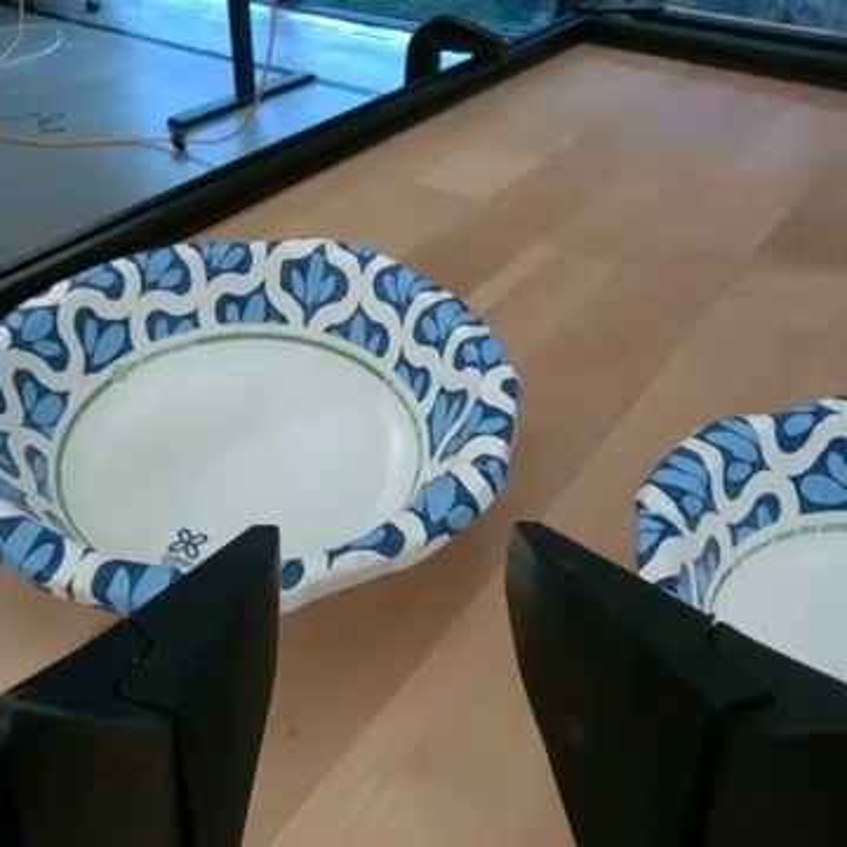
<question>The bowl at [229, 387]: still ahead of the fingertips after they advance 30 centimetres in the direction they face? (yes/no)</question>
<answer>No.</answer>
<question>Relative to my gripper, is the bowl at [229, 387] on the left or the right?</question>
<answer>Left.</answer>
